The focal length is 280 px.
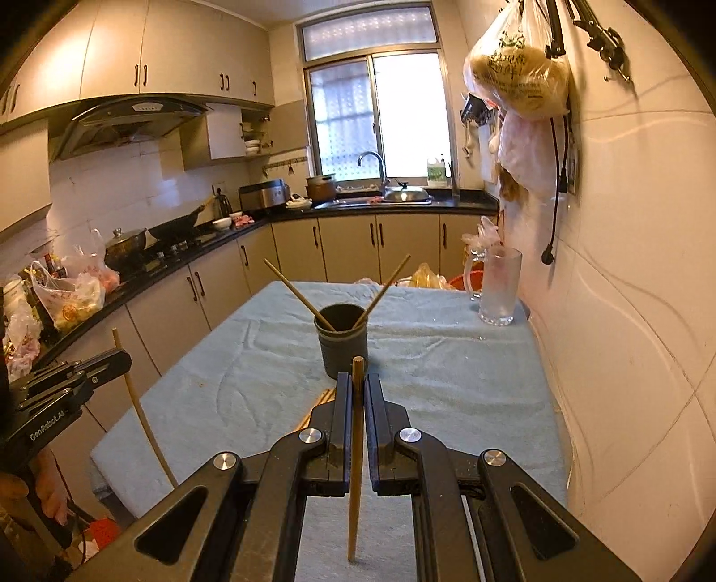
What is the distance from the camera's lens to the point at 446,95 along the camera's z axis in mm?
1444

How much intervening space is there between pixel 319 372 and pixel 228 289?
1167mm

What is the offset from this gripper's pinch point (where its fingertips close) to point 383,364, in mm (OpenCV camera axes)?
(50, 57, 329)

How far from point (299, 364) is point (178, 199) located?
1.72 m

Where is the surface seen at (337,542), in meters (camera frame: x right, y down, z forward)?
(-0.016, 0.242, 0.208)

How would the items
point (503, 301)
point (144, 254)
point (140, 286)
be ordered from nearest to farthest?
point (503, 301) < point (140, 286) < point (144, 254)

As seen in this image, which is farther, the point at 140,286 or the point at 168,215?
the point at 168,215

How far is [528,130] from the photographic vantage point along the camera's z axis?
48.7 centimetres

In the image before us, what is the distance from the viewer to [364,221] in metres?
1.55

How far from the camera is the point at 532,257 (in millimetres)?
776

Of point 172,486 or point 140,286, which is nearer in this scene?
point 172,486

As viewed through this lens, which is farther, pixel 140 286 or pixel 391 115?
pixel 391 115

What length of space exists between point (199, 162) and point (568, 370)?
2.10 metres

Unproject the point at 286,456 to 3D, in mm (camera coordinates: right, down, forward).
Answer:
(-18, 41, 67)

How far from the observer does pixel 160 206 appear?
1.36 m

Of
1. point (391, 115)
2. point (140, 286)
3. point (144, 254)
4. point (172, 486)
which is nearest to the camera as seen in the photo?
point (172, 486)

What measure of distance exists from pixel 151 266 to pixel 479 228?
1601 millimetres

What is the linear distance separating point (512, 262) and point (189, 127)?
1977mm

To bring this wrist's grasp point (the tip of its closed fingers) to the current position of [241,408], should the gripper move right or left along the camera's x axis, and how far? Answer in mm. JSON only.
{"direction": "left", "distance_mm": 176}

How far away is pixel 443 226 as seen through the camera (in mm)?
1417

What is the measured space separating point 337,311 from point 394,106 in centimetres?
199.7

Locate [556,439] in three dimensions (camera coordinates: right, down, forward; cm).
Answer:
(27.7, 17.7, 26.4)

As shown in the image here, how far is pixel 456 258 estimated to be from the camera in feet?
4.86

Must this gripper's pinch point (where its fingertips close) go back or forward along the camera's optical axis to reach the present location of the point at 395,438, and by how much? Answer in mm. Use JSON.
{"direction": "back", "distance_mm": 52}

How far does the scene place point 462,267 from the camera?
4.902 ft

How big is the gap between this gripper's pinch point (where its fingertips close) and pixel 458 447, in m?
0.25

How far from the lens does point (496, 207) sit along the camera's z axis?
1.27m
